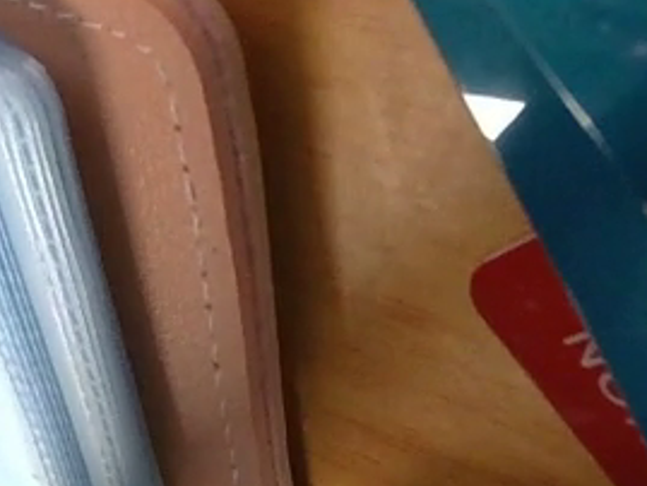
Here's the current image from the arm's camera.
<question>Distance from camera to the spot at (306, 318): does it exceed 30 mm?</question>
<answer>yes</answer>
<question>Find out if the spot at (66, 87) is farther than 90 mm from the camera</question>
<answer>no</answer>
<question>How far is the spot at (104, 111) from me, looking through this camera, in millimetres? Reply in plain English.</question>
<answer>The spot at (104, 111) sits about 64 mm away.</answer>
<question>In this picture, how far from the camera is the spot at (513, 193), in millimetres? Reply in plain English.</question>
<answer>Looks like 55 mm.</answer>
